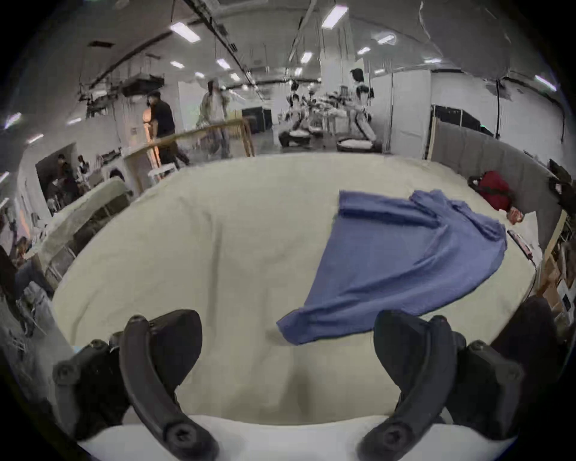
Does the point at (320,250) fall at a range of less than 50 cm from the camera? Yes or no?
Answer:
yes
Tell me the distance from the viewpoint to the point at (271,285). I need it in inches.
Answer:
The point at (271,285) sits about 9.5 in away.
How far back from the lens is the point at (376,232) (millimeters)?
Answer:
Maybe 324 mm.
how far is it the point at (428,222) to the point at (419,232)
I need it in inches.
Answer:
About 2.3 in.
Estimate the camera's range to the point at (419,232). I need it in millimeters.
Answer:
Estimated at 310 mm.
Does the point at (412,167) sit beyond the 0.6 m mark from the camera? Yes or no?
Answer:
yes
